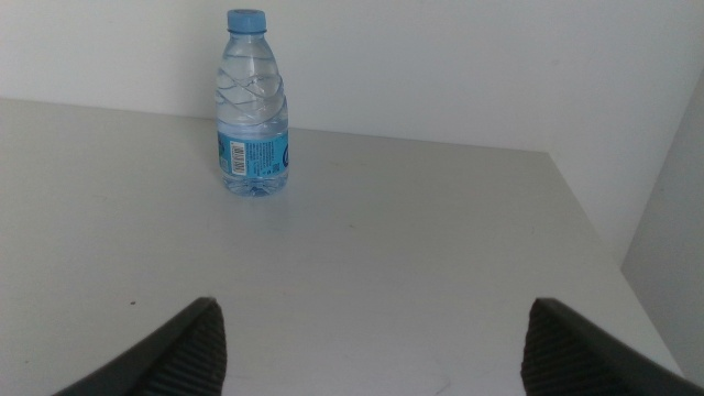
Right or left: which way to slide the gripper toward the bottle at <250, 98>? Left
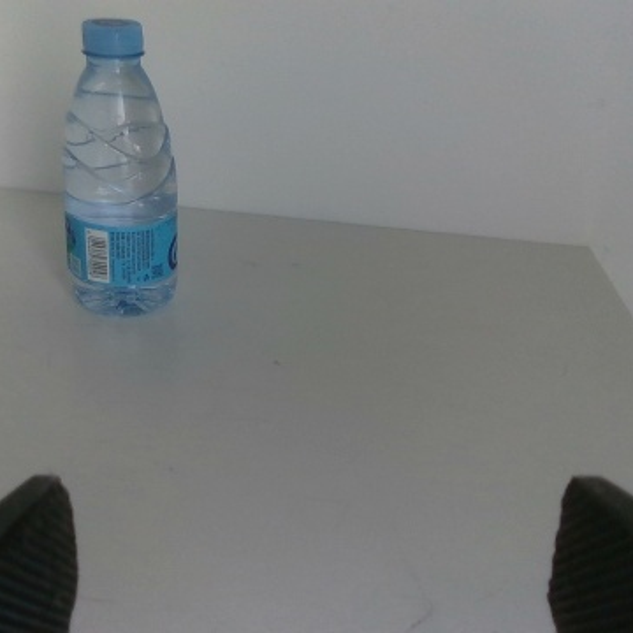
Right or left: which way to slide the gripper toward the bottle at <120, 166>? Left
